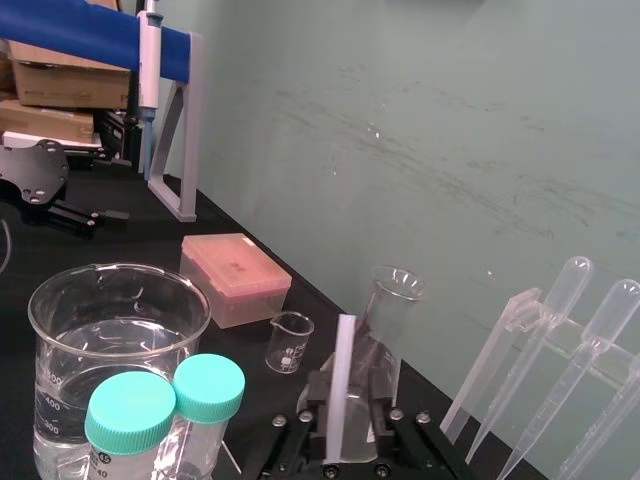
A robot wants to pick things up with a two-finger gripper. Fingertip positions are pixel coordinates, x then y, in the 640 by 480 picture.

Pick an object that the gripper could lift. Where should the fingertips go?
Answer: [[255, 337], [315, 354]]

